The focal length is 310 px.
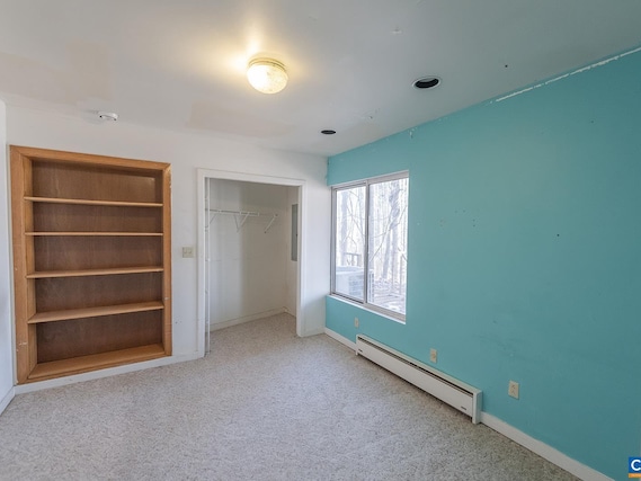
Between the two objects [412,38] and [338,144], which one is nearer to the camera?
[412,38]

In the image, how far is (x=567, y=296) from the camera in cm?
188

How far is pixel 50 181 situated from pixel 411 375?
145 inches

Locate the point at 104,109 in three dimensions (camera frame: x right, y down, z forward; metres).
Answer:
(-1.74, -1.05, 2.50)

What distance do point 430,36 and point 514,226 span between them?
1.33 meters

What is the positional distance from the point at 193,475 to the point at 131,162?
101 inches

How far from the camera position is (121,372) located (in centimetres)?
295

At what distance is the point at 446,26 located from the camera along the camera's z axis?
57.3 inches

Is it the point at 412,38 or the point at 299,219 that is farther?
the point at 299,219

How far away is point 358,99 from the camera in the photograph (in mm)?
2252

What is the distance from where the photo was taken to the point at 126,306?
3055 mm

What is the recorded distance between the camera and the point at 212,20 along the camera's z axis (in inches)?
56.5

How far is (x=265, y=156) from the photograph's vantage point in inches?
142

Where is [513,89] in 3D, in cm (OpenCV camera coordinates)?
(127, -100, 207)

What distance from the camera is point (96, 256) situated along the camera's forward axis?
9.95ft

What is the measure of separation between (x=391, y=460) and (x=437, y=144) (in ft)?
7.65

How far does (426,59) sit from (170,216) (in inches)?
103

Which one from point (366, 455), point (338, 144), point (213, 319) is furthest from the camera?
point (213, 319)

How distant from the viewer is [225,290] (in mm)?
4402

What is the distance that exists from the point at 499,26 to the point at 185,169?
2803 millimetres

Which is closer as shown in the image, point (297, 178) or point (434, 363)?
point (434, 363)

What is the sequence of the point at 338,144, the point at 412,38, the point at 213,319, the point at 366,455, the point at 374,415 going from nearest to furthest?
the point at 412,38 < the point at 366,455 < the point at 374,415 < the point at 338,144 < the point at 213,319

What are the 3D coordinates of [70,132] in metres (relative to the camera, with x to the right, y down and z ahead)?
(-2.15, -0.93, 2.67)
